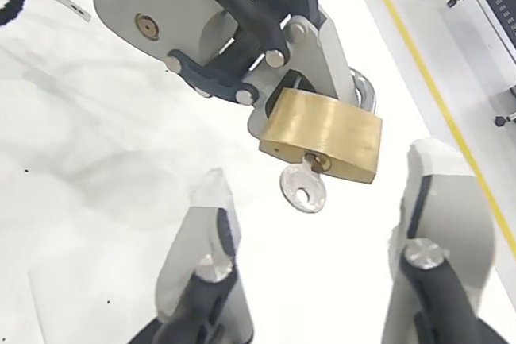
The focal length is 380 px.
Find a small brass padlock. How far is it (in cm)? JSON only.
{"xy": [337, 136], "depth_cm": 15.1}
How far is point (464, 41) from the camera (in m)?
2.779
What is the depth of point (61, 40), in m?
0.268
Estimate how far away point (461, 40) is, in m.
2.755
